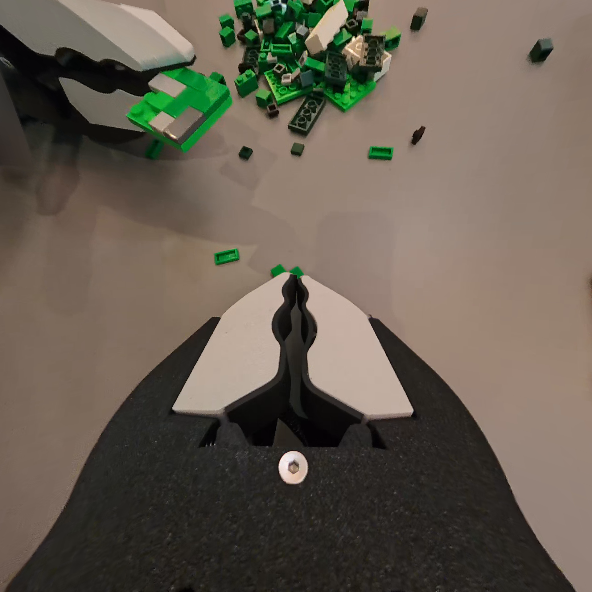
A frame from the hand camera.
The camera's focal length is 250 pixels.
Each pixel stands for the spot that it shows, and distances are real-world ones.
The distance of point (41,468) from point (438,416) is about 21.7 cm.
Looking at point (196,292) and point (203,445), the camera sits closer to point (203,445).
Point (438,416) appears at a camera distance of 6.3 cm.
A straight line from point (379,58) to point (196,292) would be 20.9 cm long.
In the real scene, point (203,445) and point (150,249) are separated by 16.0 cm, point to point.
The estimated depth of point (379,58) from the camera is 17.7 cm.
